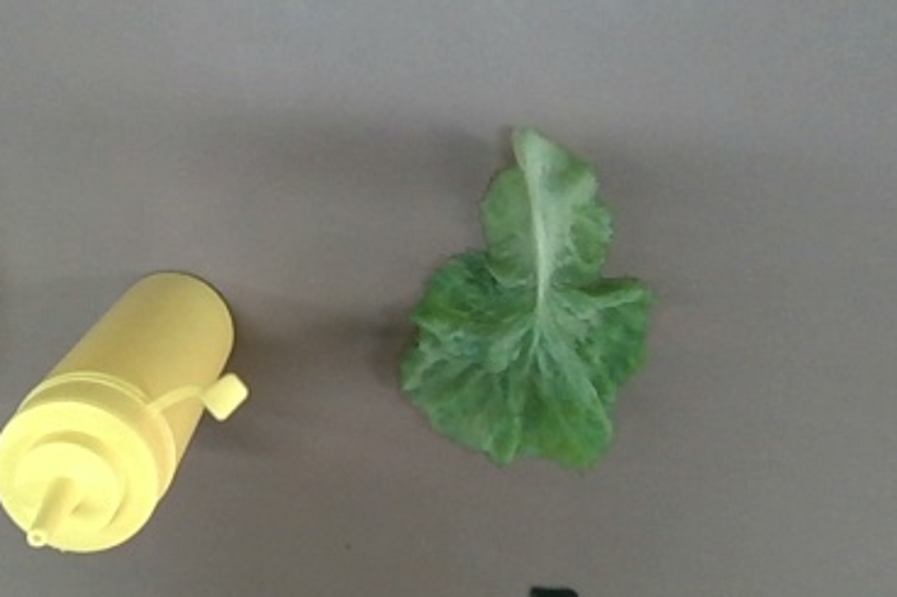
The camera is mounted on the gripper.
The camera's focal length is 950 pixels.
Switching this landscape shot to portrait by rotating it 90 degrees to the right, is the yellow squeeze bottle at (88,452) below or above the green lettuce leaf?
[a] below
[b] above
[b] above
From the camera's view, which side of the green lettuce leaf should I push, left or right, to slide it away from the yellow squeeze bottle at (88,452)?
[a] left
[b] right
[a] left
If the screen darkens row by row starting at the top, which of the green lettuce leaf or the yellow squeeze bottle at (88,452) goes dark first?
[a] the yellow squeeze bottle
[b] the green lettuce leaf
[b] the green lettuce leaf
